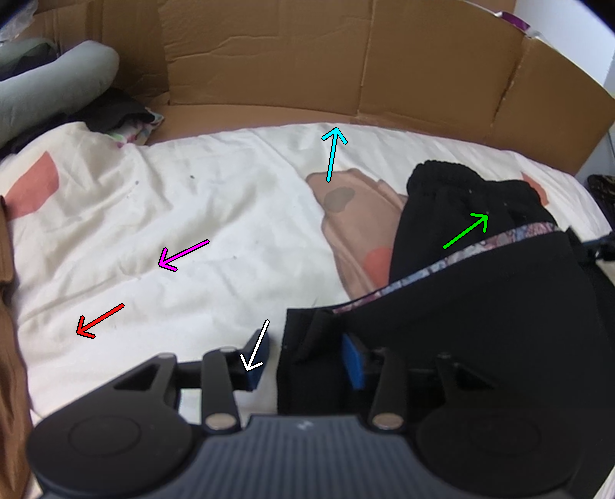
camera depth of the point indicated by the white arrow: 99 millimetres
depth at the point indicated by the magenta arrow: 160 millimetres
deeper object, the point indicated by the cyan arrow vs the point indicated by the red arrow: The point indicated by the cyan arrow
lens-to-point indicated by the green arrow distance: 165 millimetres
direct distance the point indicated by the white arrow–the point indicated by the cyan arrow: 240 millimetres
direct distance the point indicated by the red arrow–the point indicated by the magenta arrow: 71 millimetres
